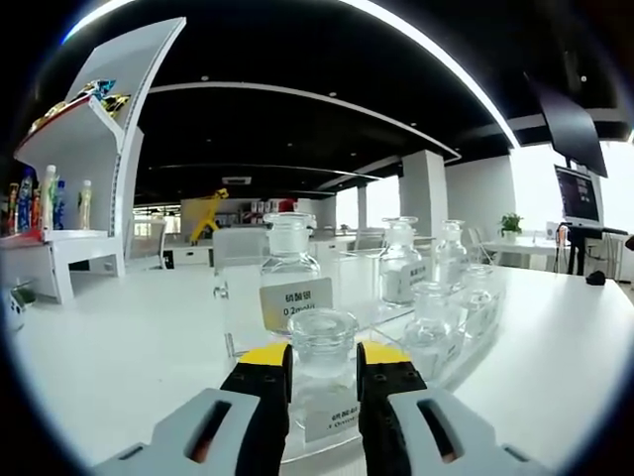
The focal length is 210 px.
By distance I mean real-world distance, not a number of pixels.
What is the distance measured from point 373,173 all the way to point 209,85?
4.267 metres

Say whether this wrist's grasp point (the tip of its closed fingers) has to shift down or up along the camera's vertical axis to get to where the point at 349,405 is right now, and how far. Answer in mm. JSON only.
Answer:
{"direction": "down", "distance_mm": 42}

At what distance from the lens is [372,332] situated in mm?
146

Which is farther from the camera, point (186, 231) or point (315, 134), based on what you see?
point (186, 231)

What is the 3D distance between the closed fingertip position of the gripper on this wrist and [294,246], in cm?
5.5

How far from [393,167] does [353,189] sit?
4.015 feet

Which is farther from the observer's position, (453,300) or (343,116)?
(343,116)

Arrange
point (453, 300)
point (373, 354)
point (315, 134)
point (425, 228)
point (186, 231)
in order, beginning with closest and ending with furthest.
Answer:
point (373, 354) → point (453, 300) → point (315, 134) → point (425, 228) → point (186, 231)

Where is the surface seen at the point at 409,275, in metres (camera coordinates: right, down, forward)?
(0.078, 0.031, 0.177)

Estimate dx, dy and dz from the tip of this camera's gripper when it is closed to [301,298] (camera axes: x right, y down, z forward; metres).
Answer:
(-0.012, -0.013, 0.009)

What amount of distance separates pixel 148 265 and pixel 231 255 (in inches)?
43.98

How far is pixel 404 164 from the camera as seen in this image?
4337 millimetres

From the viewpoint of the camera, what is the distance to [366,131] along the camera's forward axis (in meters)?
3.448

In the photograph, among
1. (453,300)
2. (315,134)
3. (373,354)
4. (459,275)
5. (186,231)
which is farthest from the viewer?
(186,231)

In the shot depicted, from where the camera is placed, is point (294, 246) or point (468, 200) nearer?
point (294, 246)

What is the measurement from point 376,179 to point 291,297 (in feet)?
18.014

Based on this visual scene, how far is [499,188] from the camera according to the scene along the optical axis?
323.2 centimetres

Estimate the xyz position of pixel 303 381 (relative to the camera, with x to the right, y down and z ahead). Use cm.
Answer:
(-1.1, 8.1, 10.1)

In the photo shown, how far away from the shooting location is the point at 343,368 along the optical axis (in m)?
0.103

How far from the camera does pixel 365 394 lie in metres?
0.060

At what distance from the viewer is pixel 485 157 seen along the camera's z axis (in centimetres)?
342.5

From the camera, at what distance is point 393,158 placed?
14.790 ft

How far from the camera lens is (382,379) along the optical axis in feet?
0.220

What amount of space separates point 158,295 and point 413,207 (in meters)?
4.579

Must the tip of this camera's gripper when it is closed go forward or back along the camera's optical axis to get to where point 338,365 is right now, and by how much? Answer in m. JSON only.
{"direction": "back", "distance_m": 0.025}

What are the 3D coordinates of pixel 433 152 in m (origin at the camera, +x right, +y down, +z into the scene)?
(2.460, -1.984, 3.909)
